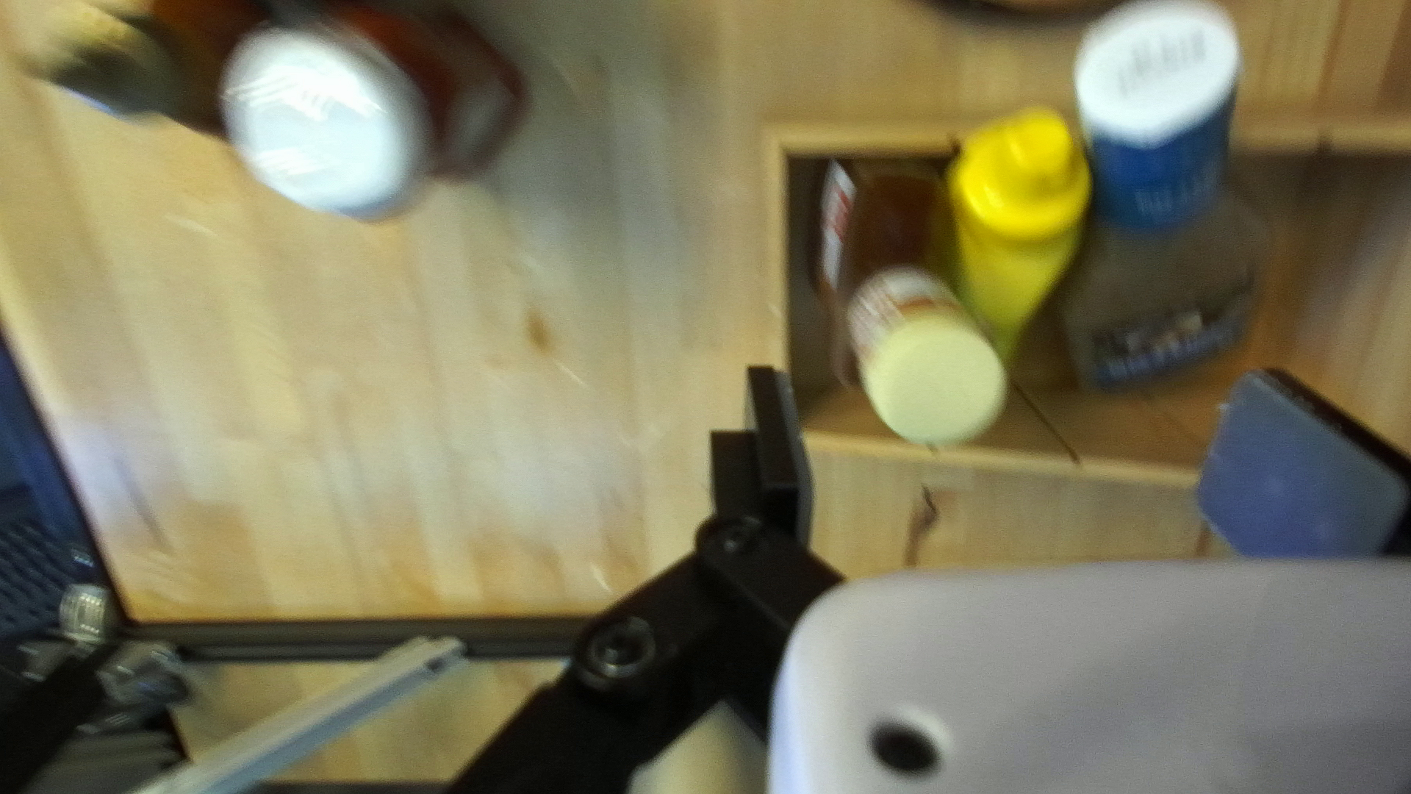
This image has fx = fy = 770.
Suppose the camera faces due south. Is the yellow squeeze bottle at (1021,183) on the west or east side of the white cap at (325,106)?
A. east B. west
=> B.
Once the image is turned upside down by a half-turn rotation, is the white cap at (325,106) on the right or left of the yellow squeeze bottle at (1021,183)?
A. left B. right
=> B.
